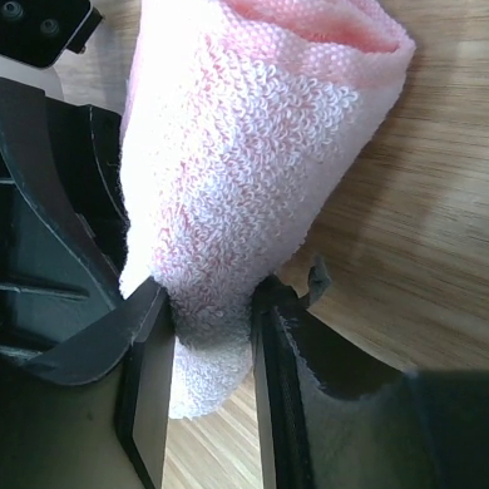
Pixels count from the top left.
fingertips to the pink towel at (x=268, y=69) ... 72 millimetres.
